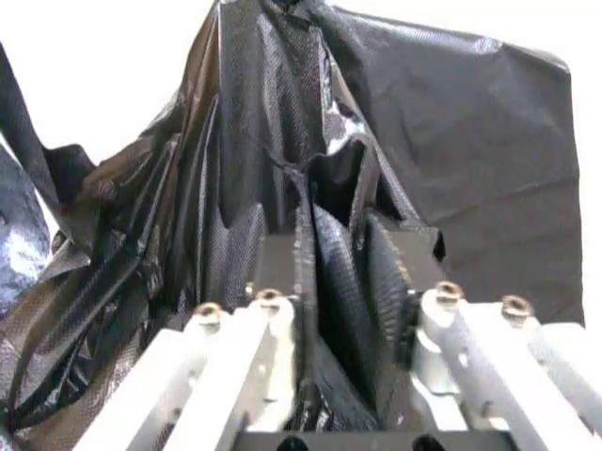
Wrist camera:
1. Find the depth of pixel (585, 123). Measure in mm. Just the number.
174
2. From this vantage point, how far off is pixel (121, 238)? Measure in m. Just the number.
0.174
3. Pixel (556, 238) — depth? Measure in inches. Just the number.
7.2
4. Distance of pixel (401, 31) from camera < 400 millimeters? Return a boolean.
true
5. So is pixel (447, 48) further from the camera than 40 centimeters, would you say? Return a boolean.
false
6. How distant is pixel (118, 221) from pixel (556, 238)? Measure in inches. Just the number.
10.2
